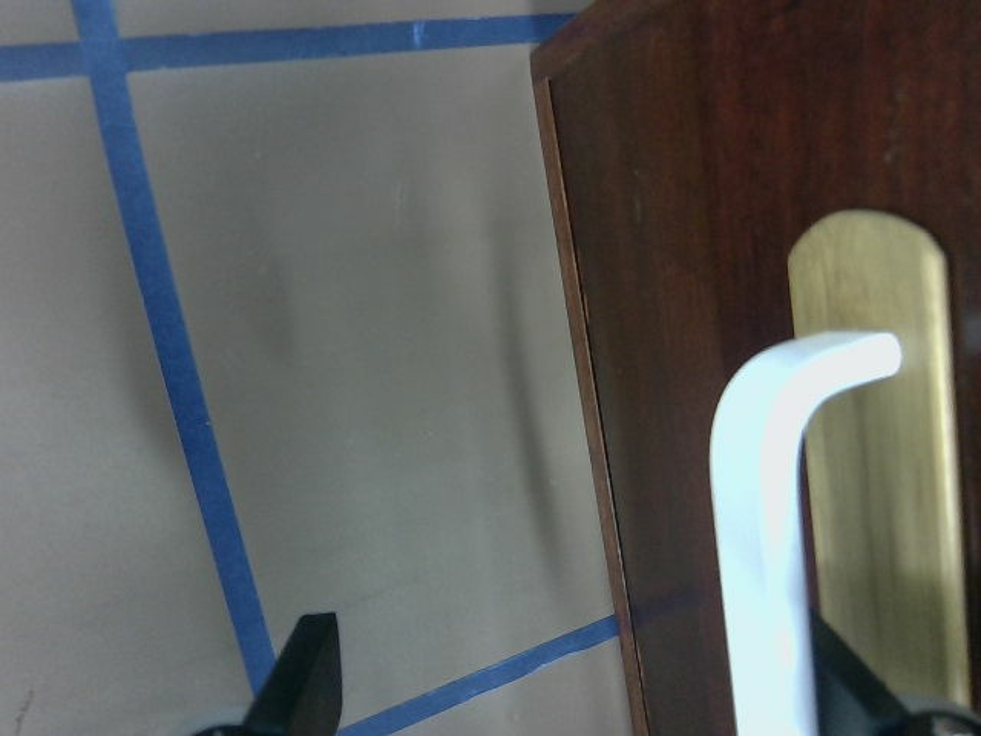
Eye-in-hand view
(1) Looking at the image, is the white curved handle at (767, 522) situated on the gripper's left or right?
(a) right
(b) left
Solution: a
